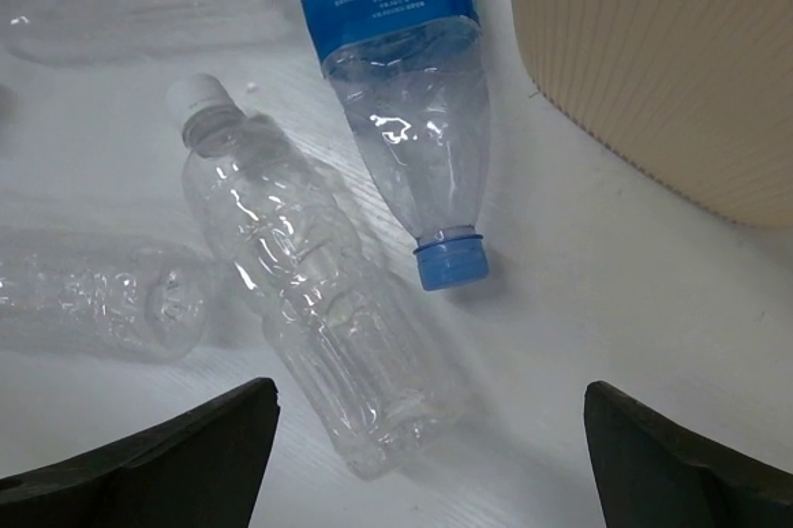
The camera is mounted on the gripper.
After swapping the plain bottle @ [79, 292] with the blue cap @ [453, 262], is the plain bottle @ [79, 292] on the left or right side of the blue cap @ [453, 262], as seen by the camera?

right

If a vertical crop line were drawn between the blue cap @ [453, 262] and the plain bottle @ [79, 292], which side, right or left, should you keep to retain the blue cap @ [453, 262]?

right

